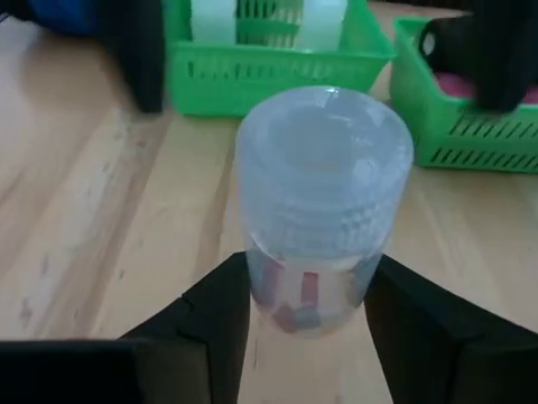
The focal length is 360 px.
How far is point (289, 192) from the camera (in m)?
0.060
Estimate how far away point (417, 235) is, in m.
0.198
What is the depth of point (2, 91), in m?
0.256
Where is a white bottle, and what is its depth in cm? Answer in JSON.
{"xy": [216, 29], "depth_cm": 26.2}
